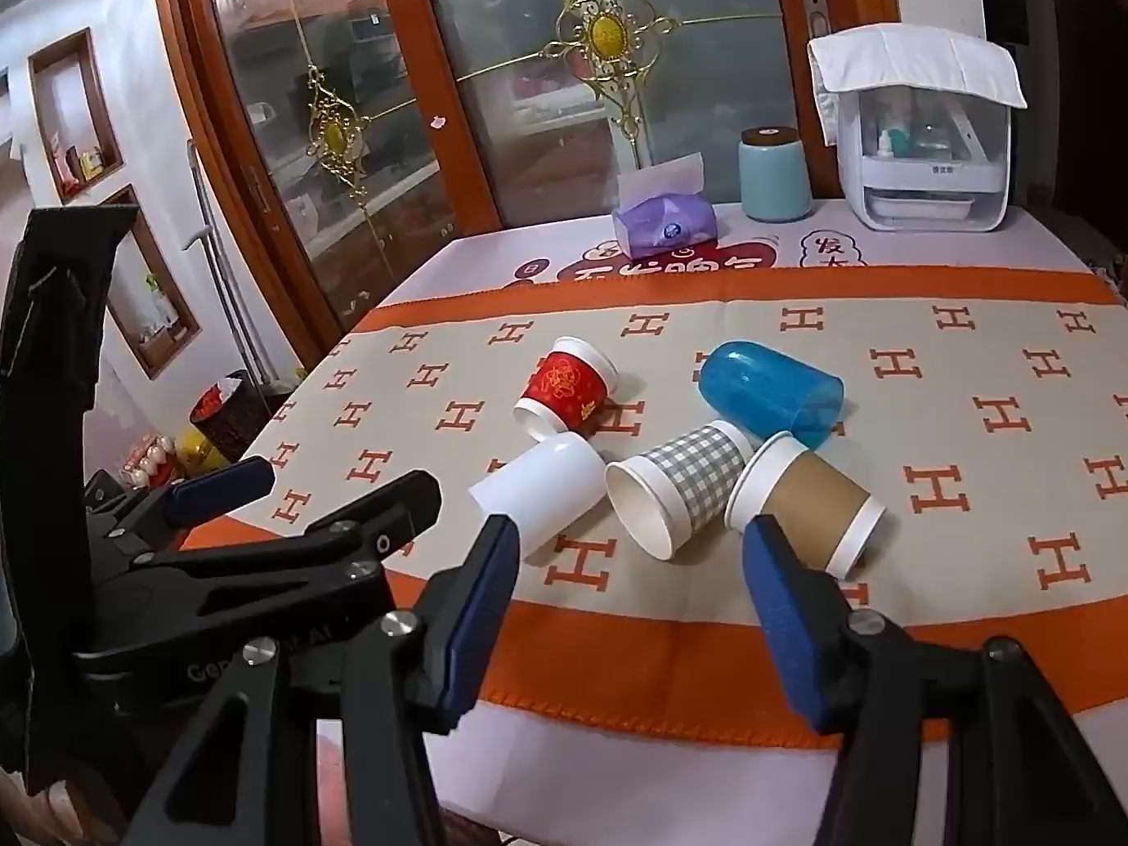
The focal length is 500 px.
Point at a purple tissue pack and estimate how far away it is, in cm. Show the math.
Position in the image: (667, 221)
Edge pixels: (615, 235), (714, 210)
Size in pixels = sqrt((714 - 615)^2 + (235 - 210)^2) = 102 px
Real size ≈ 14.4 cm
Depth = focal length * real size / size in pixels = 500 * 14.4 / 102 = 70.6 cm
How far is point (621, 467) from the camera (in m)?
0.30
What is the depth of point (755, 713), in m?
0.23
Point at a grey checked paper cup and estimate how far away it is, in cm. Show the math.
Position in the image: (676, 486)
Edge pixels: (668, 442), (703, 526)
Size in pixels = sqrt((703 - 668)^2 + (526 - 442)^2) = 91 px
Real size ≈ 5.7 cm
Depth = focal length * real size / size in pixels = 500 * 5.7 / 91 = 31.3 cm
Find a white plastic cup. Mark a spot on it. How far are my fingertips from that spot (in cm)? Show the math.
Where the fingertips would meet: at (634, 532), depth ≈ 12.9 cm
White plastic cup: at (548, 486), depth ≈ 33.5 cm
Forward = object depth - fingertip depth = 33.5 - 12.9 = 20.6 cm
Right of the fingertips ≈ -5.7 cm
Down from the fingertips ≈ 2.6 cm
Total distance = sqrt(forward^2 + right^2 + down^2) = sqrt(20.6^2 + (-5.7)^2 + 2.6^2) = 21.5 cm
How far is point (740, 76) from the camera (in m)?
0.69
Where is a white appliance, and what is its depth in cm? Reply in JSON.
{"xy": [912, 102], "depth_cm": 50.6}
